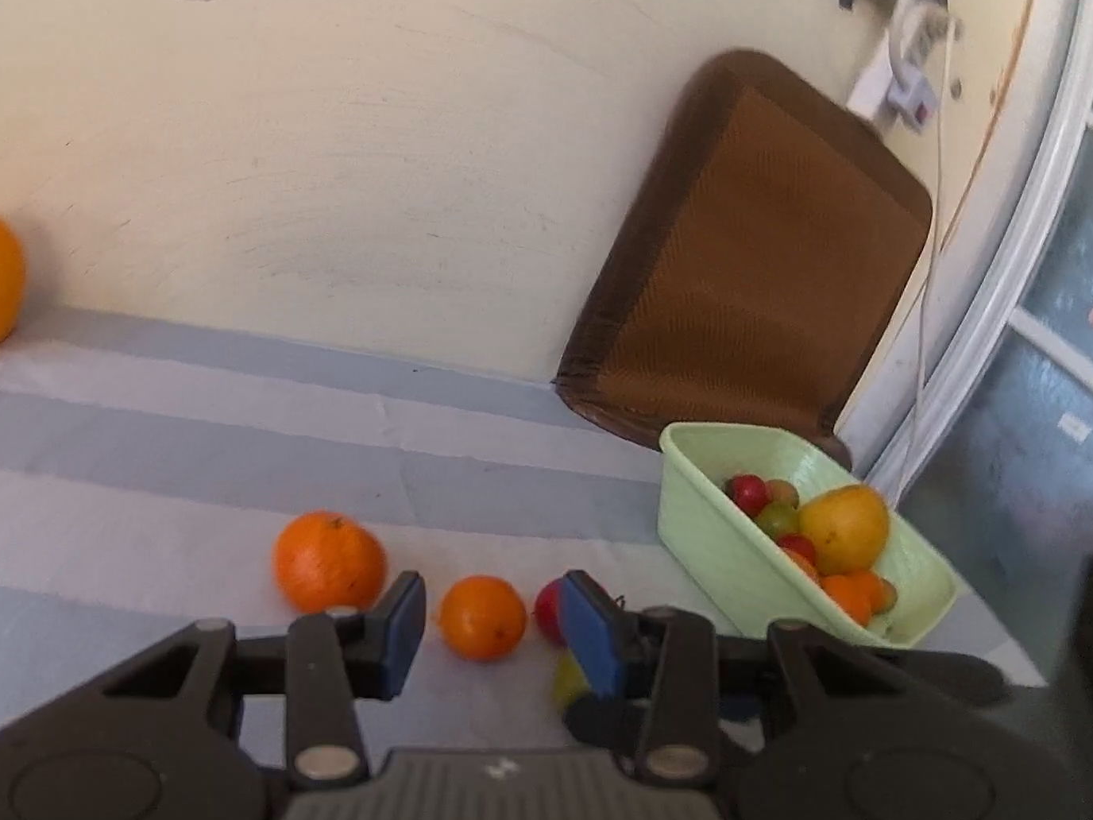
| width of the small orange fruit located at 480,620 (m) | 0.030 |
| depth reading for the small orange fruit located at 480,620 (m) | 0.194 |
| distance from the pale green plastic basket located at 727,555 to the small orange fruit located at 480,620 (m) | 0.133 |
